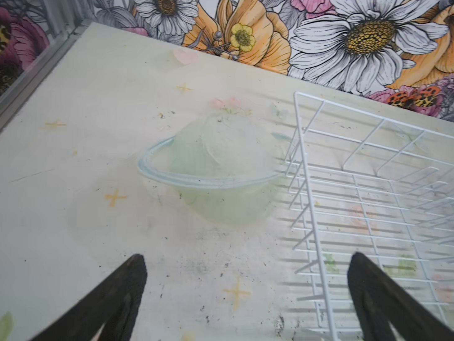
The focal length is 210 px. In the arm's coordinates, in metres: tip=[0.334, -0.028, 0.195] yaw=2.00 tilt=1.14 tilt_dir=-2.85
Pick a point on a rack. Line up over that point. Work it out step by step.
Rack: pixel (360, 182)
Where the gripper would land: (202, 299)
Error right in the picture: about 0.280 m
Error up in the picture: about 0.175 m
Picture right, in the arm's axes = (cos(yaw), sin(yaw)) = (cos(2.00), sin(2.00)) = (-0.416, 0.909)
Picture up, in the arm's axes = (-sin(yaw), cos(yaw)) = (-0.909, -0.416)
Move = error right * picture right + error up * picture up = 0.280 * (-0.416, 0.909) + 0.175 * (-0.909, -0.416) = (-0.276, 0.182) m
New position = tip + move = (0.334, -0.028) + (-0.276, 0.182) = (0.058, 0.154) m
Length of the move = sqrt((-0.276)^2 + 0.182^2) = 0.331 m
Lined up before the move (within 0.02 m)? 0.331 >= 0.02, so no
